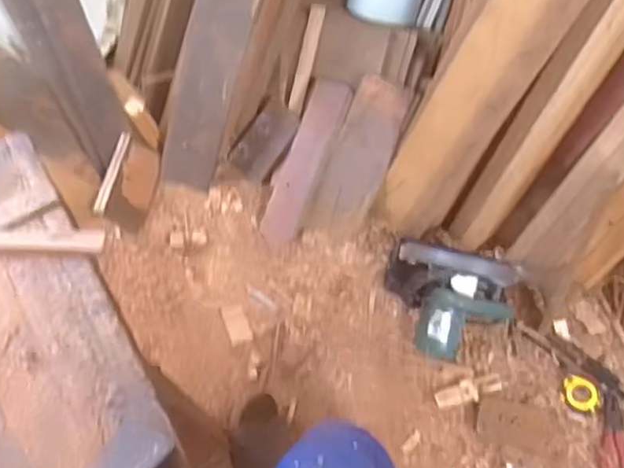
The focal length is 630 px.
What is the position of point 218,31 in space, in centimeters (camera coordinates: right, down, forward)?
(-18.9, -41.0, 125.1)

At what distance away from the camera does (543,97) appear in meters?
1.117

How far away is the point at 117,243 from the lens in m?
1.365

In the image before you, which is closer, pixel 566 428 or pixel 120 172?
pixel 566 428

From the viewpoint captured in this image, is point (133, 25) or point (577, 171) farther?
point (133, 25)

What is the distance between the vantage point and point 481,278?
4.042ft

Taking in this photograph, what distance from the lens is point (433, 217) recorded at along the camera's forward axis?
1392 millimetres

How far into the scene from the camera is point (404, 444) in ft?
4.083

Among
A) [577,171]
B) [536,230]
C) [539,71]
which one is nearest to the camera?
[539,71]

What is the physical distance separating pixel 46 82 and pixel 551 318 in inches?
45.61

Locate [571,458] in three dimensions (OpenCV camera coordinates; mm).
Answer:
(483, 417, 1221)

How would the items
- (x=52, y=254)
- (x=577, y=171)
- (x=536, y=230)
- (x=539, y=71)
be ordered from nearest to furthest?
(x=52, y=254)
(x=539, y=71)
(x=577, y=171)
(x=536, y=230)

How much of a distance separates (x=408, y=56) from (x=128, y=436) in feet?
3.363

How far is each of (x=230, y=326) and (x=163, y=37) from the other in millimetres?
674

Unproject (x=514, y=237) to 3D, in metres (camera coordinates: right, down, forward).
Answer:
(0.431, 0.007, 1.371)

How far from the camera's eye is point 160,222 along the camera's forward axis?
141.2 centimetres

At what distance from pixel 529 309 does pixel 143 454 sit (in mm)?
954

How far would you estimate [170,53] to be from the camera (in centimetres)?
144.1

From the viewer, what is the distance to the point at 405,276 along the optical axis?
1.364m

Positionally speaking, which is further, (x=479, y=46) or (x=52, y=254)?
(x=479, y=46)

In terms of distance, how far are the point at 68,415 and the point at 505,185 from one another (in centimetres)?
94.1

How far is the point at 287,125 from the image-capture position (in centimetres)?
142.5

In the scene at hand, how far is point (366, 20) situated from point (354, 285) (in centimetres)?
58.1
